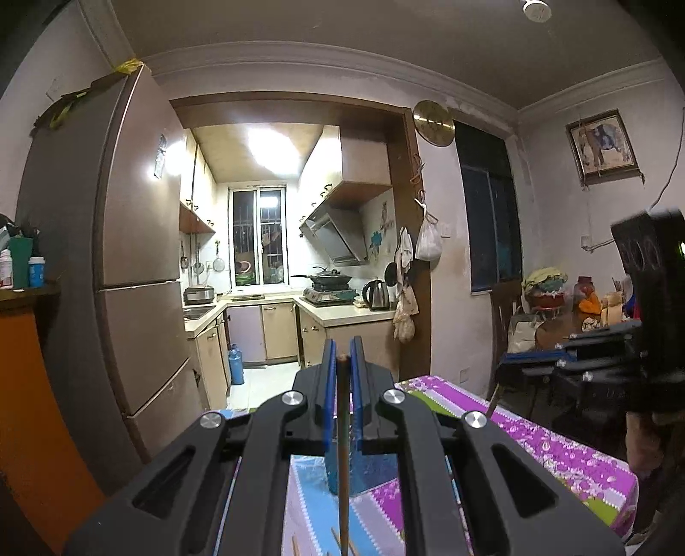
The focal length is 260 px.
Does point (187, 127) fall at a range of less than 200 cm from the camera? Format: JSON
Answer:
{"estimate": true}
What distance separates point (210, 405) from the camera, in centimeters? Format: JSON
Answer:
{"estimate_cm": 141.2}
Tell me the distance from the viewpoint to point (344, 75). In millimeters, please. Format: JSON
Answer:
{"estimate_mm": 1285}
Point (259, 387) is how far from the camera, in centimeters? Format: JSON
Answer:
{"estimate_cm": 232.8}
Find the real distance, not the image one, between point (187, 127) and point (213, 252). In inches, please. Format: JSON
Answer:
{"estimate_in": 80.0}
